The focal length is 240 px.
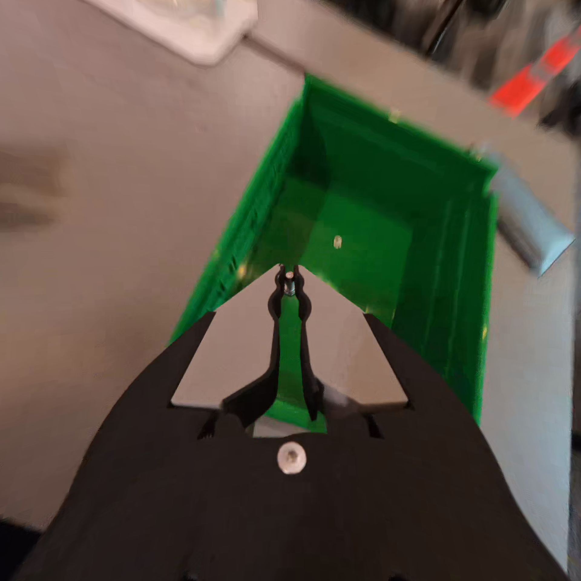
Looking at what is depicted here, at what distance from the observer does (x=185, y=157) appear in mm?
291

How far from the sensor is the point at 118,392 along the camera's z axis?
0.219 m

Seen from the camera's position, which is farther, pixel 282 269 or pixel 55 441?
pixel 55 441

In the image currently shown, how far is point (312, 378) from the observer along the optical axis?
0.071m

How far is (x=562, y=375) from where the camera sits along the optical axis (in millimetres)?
322

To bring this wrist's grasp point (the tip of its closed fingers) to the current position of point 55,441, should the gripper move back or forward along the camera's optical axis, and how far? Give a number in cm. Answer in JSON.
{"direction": "forward", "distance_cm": 4.9}

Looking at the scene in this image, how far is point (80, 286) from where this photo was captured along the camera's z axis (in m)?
0.233

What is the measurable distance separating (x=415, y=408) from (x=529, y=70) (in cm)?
189.4

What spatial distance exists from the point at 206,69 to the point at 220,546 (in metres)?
0.460

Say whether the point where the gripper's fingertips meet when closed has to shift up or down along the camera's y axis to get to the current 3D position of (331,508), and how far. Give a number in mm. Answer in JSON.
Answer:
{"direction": "down", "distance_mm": 53}

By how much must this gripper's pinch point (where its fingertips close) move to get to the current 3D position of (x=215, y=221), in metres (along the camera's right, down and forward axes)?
(-0.085, -0.065, 0.125)

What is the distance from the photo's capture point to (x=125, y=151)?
10.89 inches

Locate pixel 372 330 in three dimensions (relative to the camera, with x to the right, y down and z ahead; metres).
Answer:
(0.029, 0.014, 0.087)

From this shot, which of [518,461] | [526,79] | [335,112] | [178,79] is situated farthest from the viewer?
[526,79]

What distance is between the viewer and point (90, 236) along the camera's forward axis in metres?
0.246

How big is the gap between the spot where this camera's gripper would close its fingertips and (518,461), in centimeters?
35.9

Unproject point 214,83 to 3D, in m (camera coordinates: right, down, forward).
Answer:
(-0.102, -0.278, 0.328)

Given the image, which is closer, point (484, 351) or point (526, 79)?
point (484, 351)

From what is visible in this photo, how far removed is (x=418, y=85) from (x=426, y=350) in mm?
455

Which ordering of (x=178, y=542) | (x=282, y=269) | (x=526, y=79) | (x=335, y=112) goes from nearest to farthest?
(x=178, y=542)
(x=282, y=269)
(x=335, y=112)
(x=526, y=79)

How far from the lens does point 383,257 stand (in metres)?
0.311

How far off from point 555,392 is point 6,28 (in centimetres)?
80.2

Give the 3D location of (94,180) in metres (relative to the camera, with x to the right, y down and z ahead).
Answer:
(-0.210, -0.118, 0.262)

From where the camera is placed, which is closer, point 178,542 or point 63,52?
point 178,542

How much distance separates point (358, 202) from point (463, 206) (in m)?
0.117

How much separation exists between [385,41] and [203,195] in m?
0.451

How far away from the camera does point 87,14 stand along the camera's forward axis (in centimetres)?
31.4
